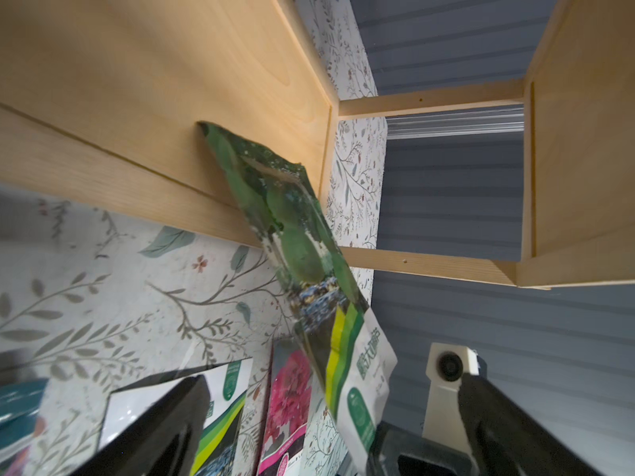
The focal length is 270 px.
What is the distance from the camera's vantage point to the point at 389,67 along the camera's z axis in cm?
54.9

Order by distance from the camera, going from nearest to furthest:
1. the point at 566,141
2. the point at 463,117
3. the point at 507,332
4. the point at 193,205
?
1. the point at 193,205
2. the point at 566,141
3. the point at 507,332
4. the point at 463,117

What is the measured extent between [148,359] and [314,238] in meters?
0.11

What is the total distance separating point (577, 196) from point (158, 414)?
0.739 feet

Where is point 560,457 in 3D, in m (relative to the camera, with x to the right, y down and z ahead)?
(0.055, 0.046, 0.058)

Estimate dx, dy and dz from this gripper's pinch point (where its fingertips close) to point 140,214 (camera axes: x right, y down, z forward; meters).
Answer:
(-0.080, -0.060, 0.022)

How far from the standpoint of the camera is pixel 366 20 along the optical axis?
1.487 feet

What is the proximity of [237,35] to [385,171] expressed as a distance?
630 mm

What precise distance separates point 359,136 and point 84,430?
0.46 meters

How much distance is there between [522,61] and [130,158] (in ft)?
2.15

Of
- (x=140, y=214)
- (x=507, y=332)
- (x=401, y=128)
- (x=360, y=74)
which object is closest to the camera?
(x=140, y=214)

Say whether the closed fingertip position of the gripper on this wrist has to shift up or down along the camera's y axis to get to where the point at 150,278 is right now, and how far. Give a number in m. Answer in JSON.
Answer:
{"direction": "up", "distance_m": 0.030}

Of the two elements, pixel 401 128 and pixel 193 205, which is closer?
pixel 193 205

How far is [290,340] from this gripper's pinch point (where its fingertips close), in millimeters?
198

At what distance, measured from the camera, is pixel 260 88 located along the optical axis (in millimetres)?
183

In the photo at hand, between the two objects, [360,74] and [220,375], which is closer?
[220,375]

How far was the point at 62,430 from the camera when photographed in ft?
0.38

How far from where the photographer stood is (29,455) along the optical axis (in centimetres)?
10.8

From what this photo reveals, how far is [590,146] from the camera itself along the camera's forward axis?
5.67 inches

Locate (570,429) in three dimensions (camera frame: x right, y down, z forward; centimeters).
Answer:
(51.2, 36.2, 51.4)

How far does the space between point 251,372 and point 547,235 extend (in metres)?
0.25

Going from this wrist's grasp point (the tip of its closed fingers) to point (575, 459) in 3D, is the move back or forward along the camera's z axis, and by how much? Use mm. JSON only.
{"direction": "back", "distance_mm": 38}

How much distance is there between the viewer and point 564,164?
6.58 inches

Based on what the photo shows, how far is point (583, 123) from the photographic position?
0.15 m

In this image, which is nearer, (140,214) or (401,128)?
(140,214)

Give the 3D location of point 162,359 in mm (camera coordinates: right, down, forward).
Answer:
(-87, 64, 155)

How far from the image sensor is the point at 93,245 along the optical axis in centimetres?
12.1
